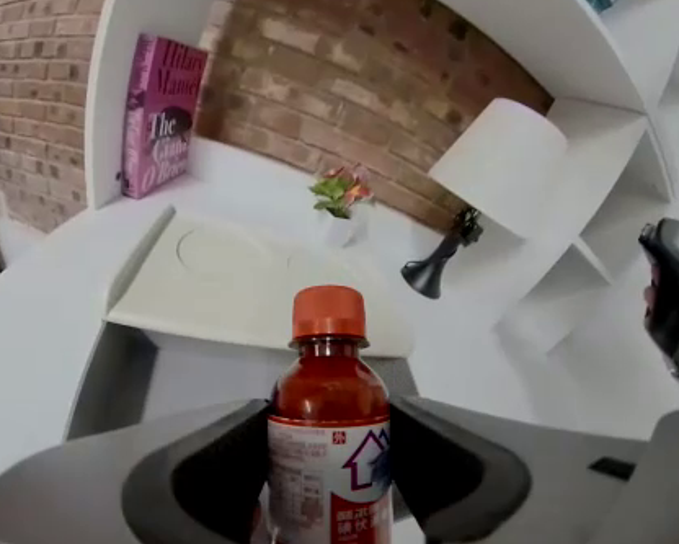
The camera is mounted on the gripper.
1. Where along the depth axis is the point at (x=351, y=46), counting from the camera?
39.0 cm
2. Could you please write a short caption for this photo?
A gripper holds a bottle with a red cap in front of a white desk and a brick wall.
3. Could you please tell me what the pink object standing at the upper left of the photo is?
A book
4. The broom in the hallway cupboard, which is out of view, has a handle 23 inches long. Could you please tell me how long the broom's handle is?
The broom's handle is 23 inches long.
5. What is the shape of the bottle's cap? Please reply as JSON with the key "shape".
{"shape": "cylinder"}
6. The small bottle at (x=332, y=451) is how far from the camera?
6.7 cm
7. From this vantage point, how far off is the point at (x=500, y=247)?
43.2 cm
8. how far away is the point at (x=260, y=61) from the camera in this shot
39.2 cm
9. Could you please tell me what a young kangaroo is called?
A young kangaroo is called a joey.
